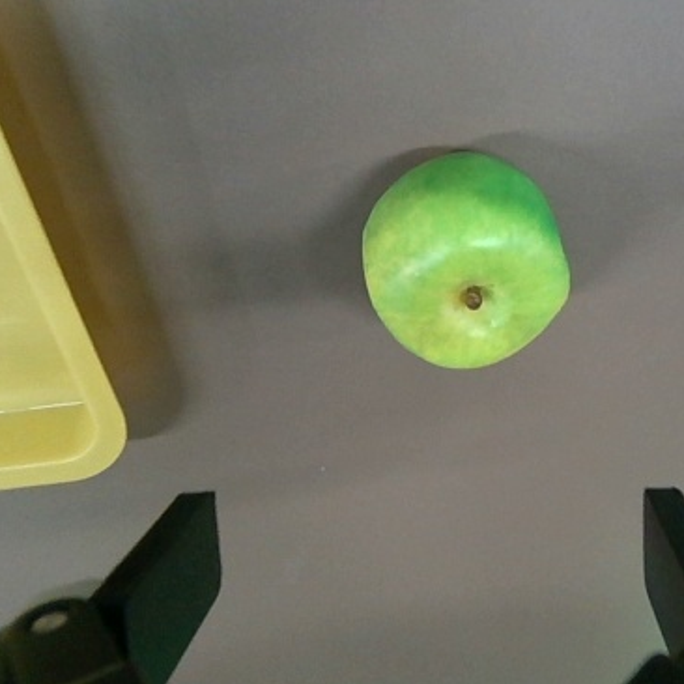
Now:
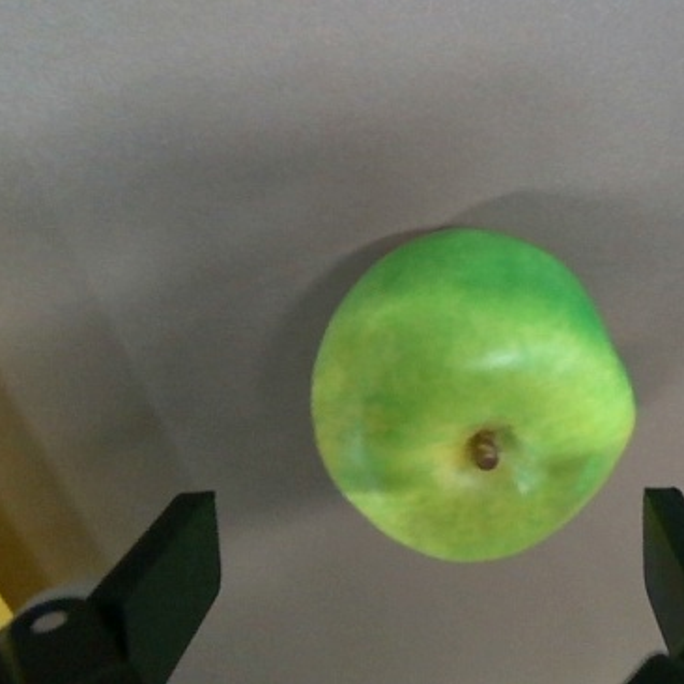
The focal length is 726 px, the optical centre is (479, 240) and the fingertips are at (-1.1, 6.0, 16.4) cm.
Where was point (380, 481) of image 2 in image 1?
[406, 306]
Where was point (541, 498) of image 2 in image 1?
[503, 331]
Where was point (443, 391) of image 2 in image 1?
[457, 256]
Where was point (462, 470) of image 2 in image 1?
[457, 307]
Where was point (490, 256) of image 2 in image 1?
[495, 176]
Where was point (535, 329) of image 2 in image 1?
[518, 227]
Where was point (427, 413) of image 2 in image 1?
[445, 268]
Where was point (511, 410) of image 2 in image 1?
[495, 274]
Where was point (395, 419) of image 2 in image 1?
[424, 269]
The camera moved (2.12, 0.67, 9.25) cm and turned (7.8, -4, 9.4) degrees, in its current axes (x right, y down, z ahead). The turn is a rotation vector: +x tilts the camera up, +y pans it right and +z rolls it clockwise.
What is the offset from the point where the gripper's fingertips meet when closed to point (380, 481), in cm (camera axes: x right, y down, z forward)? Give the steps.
Same point in image 1: (406, 306)
Lens distortion: small
With the camera's turn undone = (406, 306) rotated by (-7.8, 4, -9.4) degrees = (476, 414)
Shift in x = 476 - 380 = 96 px
Pixels from centre = 476 - 479 = -3 px
Depth = (focal length × move right - pixels from centre × move ahead) / shift = (726 × 2.12 - (-3) × 9.25) / 96 = (1539.12 - (-27.75)) / 96 = 1566.87 / 96 = 16.3 cm
Right of the camera = (x - centre x) × depth / focal length = (380 - 479) × 16.3 / 726 = -2.2 cm
Down from the camera = (y - centre y) × depth / focal length = (481 - 240) × 16.3 / 726 = 5.4 cm
Offset = (right, down, depth) - fingertips = (-2.2, 5.4, 16.3) - (-1.1, 6.0, 16.4) = (-1.1, -0.6, -0.1) cm
Would closing now pinch that exact spot? yes
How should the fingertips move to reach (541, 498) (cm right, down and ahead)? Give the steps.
Same point in image 1: (503, 331)
Lens distortion: small
With the camera's turn undone = (503, 331) rotated by (-7.8, 4, -9.4) degrees = (578, 425)
Shift in y = 425 - 498 = -73 px
Pixels from centre = 425 - 240 = 185 px
Depth = (focal length × move down - pixels from centre × move ahead) / shift = (726 × 0.67 - 185 × 9.25) / (-73) = (486.42 - 1711.25) / (-73) = -1224.83 / (-73) = 16.8 cm
Right of the camera = (x - centre x) × depth / focal length = (541 - 479) × 16.8 / 726 = 1.4 cm
Down from the camera = (y - centre y) × depth / focal length = (498 - 240) × 16.8 / 726 = 6.0 cm
Offset = (right, down, depth) - fingertips = (1.4, 6.0, 16.8) - (-1.1, 6.0, 16.4) = (2.5, 0.0, 0.4) cm
Would closing now pinch that exact spot? maybe
